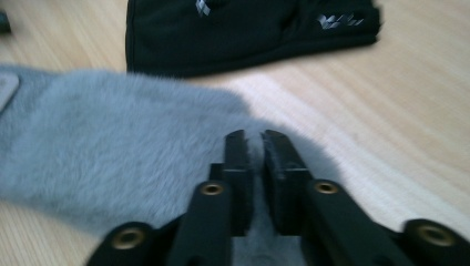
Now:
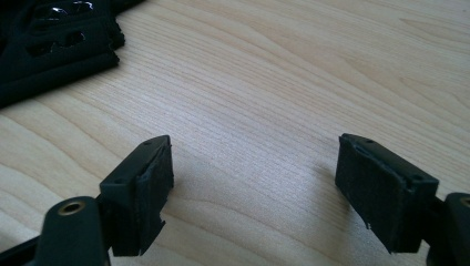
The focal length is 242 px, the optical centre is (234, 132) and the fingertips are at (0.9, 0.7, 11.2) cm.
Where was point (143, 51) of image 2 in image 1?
[394, 35]
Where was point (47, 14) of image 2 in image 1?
out of view
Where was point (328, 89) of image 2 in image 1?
out of view
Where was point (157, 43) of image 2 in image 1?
[406, 30]
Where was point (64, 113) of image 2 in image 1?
[336, 72]
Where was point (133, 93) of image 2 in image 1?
[390, 69]
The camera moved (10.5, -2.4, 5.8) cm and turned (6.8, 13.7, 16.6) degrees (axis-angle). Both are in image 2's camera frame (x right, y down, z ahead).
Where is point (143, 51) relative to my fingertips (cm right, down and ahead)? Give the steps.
Match in image 1: (394, 35)
Lens distortion: small
Corrected for the turn = (394, 35) rotated by (-6.8, -13.7, -16.6) degrees = (292, 47)
Parallax in x = 292 − 143 = 149 px
Pixels from centre = 292 − 234 = 58 px
Depth = (focal length × move right − pixels from centre × move ahead) ÷ parallax = (242 × 10.5 − 58 × 5.8) ÷ 149 = (2541 − 336.4) ÷ 149 = 2204.6 ÷ 149 = 14.8 cm
Right of the camera = (x − centre x) × depth ÷ focal length = (143 − 234) × 14.8 ÷ 242 = -5.6 cm
Down from the camera = (y − centre y) × depth ÷ focal length = (51 − 132) × 14.8 ÷ 242 = -5.0 cm
From the fingertips = (right, down, depth) − fingertips = (-5.6, -5.0, 14.8) − (0.9, 0.7, 11.2) = (-6.5, -5.7, 3.6) cm
If I closed now, would that point be between the fingertips? no
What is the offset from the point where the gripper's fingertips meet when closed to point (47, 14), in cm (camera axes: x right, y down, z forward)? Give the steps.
Match in image 1: out of view, so can't triangulate
Estimated depth ≈ 14.0 cm
Right of the camera ≈ -11.0 cm
Down from the camera ≈ -6.9 cm
From the fingertips = (right, down, depth) − fingertips = (-11.0, -6.9, 14.0) − (0.9, 0.7, 11.2) = (-11.9, -7.6, 2.8) cm
If I closed now, would that point be between the fingertips? no
